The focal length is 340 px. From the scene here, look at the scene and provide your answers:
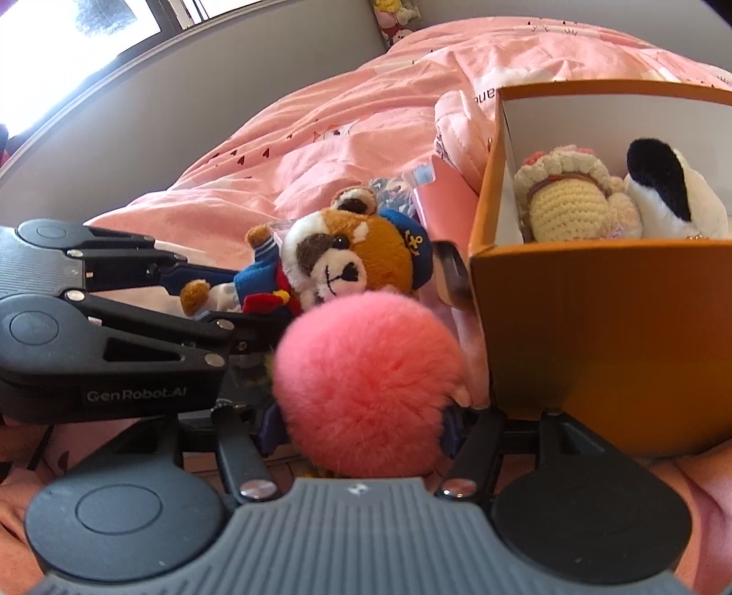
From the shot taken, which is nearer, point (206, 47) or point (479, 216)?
point (479, 216)

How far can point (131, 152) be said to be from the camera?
0.968 metres

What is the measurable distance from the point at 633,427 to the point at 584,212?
113mm

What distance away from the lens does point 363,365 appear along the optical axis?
0.105 metres

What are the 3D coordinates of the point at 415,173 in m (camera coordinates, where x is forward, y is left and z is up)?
(0.217, -0.037, 0.091)

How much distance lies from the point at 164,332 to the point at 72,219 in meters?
1.275

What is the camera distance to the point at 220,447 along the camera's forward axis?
0.072 m

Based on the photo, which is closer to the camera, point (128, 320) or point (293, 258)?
point (128, 320)

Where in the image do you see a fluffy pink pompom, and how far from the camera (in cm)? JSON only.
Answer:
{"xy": [366, 385], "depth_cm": 10.3}

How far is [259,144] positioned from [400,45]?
2.472 ft

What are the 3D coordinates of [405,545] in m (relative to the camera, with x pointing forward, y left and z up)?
(0.043, -0.007, -0.036)

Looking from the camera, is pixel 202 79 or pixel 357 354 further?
pixel 202 79

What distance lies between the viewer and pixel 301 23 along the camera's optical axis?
4.166ft

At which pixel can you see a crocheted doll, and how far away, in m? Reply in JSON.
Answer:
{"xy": [572, 202], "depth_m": 0.152}

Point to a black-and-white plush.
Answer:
[673,197]

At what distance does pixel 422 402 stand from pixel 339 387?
2.6 centimetres

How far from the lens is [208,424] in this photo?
0.284 ft

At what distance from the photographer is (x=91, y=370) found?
70 millimetres

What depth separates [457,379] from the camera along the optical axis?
0.355 feet

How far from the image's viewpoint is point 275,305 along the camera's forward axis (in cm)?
15.6
